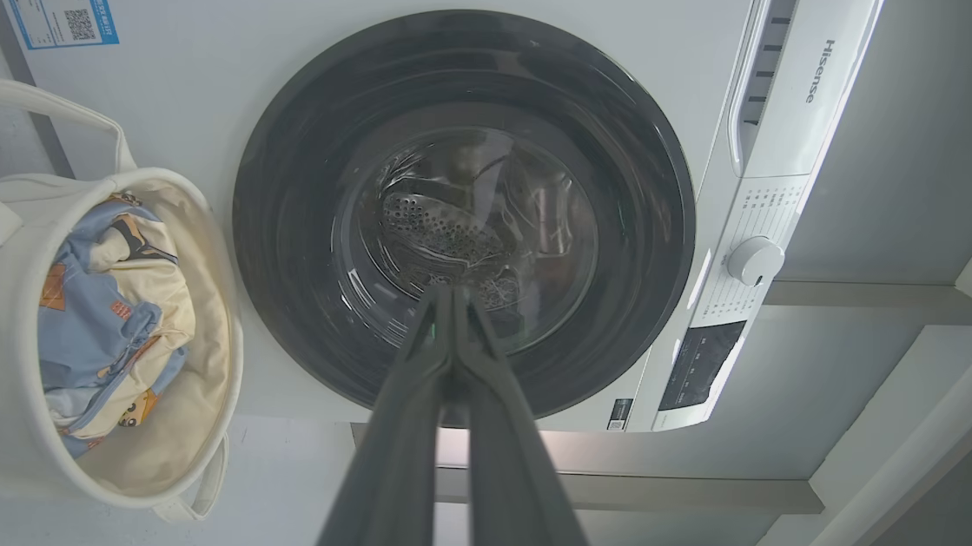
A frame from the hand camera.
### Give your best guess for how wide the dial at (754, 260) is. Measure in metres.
0.059 metres.

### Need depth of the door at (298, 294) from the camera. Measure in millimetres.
493 millimetres.

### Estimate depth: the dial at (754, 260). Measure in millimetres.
486 millimetres.

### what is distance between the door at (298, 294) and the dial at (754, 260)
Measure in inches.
20.7 inches.

